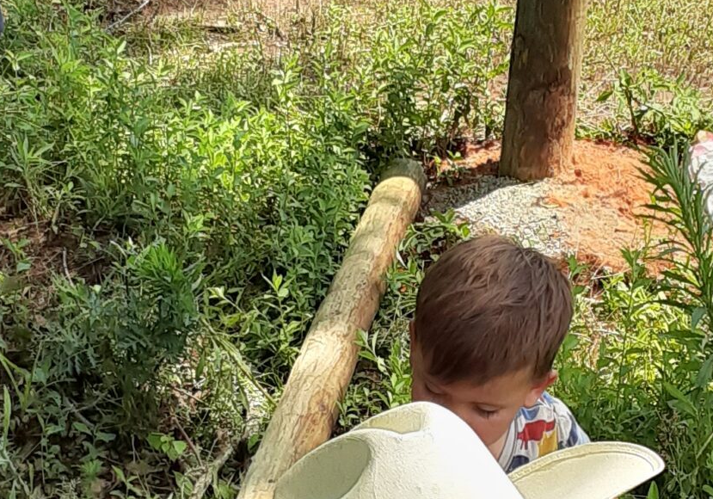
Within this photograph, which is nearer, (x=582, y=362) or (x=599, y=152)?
(x=582, y=362)

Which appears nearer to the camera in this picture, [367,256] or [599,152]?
[367,256]

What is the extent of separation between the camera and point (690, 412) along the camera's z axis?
314cm

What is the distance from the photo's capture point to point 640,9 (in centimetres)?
629

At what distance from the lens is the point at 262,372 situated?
402cm

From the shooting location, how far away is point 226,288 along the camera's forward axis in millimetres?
4271

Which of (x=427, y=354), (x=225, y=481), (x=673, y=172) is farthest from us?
(x=225, y=481)

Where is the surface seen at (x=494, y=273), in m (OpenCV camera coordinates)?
(0.26, 0.05, 2.44)

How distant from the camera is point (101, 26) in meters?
5.93

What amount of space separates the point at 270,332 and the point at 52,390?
70 cm

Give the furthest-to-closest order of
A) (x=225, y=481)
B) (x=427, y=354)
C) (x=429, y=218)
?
1. (x=429, y=218)
2. (x=225, y=481)
3. (x=427, y=354)

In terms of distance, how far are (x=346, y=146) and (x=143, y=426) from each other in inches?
59.9

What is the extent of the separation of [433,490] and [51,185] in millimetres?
3463

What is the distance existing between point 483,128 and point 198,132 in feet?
4.46

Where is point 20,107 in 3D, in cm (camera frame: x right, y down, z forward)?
(-128, -54, 497)

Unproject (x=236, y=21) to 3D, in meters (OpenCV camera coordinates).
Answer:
(-0.57, -1.09, 6.19)

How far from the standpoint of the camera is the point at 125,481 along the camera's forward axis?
3588 millimetres

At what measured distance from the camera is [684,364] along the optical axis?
127 inches

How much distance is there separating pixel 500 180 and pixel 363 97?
2.08ft

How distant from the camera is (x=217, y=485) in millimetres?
3522

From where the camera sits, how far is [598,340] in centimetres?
412

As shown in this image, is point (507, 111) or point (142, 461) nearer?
point (142, 461)

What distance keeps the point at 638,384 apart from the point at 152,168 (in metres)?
1.91
